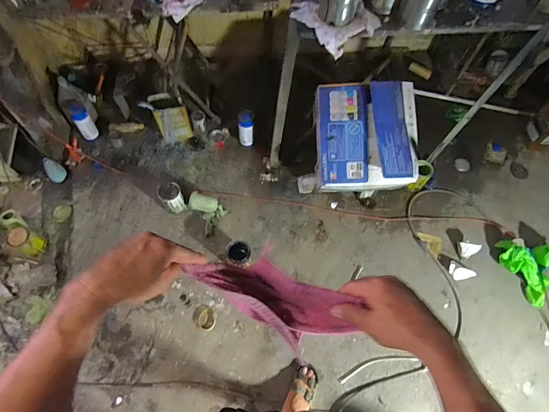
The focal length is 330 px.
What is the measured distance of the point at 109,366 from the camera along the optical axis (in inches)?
51.05

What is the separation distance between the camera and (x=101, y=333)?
1359mm

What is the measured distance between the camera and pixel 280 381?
1.296m

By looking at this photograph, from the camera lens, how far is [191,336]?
136.8cm

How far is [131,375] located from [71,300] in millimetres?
1148

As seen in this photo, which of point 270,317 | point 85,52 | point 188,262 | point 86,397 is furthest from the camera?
point 85,52

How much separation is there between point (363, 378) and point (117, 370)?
100.2 centimetres

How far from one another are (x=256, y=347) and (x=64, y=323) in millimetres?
1119

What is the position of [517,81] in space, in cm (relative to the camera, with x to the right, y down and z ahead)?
(133.9, -67.9, 189.2)

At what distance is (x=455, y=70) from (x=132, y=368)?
7.451ft

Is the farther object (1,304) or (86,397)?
(1,304)

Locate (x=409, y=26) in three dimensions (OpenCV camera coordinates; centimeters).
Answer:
(37.6, -49.5, 96.2)

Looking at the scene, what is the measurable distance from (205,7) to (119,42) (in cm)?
84.2

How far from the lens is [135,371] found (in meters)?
1.295

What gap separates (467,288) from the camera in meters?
1.507

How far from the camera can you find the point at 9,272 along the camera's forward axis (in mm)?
1472

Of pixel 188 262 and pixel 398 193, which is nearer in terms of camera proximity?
pixel 188 262

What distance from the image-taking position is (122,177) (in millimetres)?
1708

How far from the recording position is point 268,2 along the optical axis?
137.0cm

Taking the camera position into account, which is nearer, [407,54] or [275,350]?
[275,350]

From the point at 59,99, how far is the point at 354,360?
1859 mm

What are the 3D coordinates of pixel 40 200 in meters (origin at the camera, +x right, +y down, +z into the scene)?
(-1.185, -0.023, 1.664)

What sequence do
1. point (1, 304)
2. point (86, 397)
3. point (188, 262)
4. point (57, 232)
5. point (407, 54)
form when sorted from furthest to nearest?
point (407, 54) > point (57, 232) > point (1, 304) > point (86, 397) > point (188, 262)
